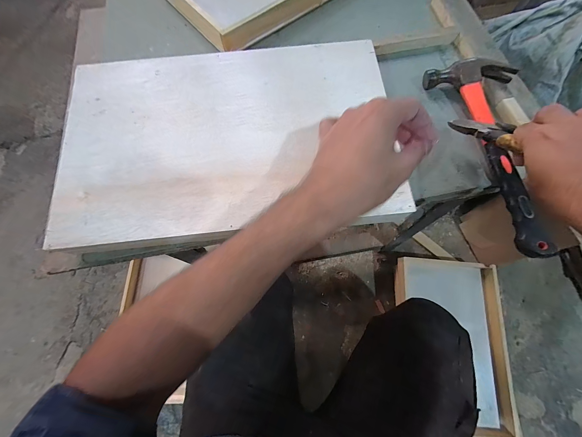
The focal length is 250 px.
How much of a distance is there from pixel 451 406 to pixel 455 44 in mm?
539

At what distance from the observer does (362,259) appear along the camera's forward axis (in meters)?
0.749

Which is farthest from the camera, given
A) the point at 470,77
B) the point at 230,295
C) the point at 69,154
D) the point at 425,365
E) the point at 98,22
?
the point at 98,22

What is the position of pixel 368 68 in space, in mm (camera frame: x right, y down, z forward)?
(99, -191, 316)

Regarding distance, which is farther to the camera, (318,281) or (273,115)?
(318,281)

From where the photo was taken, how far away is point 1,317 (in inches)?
26.81

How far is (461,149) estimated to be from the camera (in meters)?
0.320

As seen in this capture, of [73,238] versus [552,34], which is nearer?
[73,238]

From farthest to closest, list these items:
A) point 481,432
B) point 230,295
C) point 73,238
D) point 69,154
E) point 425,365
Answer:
point 481,432 → point 425,365 → point 69,154 → point 73,238 → point 230,295

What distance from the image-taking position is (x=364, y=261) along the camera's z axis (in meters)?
0.746

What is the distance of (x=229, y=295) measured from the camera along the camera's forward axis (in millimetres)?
176

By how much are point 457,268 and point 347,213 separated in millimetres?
673

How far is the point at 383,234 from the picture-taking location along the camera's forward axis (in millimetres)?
696

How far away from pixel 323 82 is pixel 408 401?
0.449m

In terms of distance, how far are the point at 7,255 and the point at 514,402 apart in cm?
141.2

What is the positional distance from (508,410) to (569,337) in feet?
0.902

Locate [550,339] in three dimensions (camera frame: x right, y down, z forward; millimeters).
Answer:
(686, 320, 654)

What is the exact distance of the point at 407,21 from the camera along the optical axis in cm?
41.0

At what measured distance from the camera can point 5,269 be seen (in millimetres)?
736

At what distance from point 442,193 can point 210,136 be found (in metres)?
0.288

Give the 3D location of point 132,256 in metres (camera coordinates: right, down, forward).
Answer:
(-0.187, 0.045, 0.291)

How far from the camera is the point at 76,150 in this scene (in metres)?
0.286

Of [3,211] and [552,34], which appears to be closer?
[552,34]
